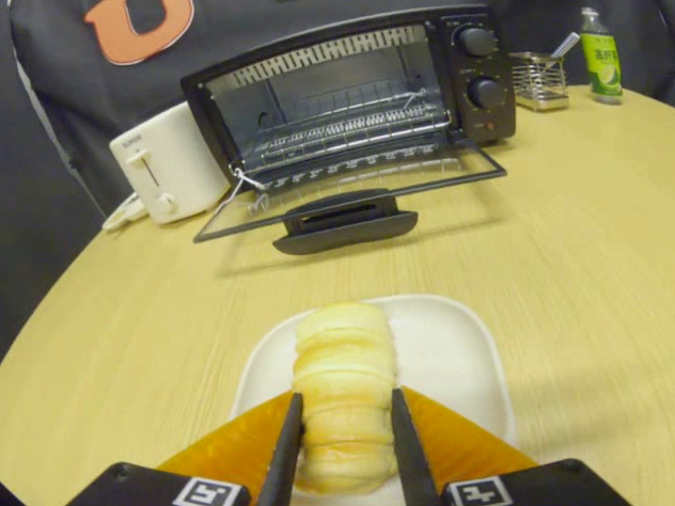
1. Which is nearer in depth, the point at <113, 365> or the point at <587, 298>?
The point at <587, 298>.
2. Which is nearer in depth, the point at <174, 418> or the point at <251, 433>?
The point at <251, 433>.
3. Which is nearer in depth, the point at <57, 259> or the point at <443, 44>?
The point at <443, 44>.
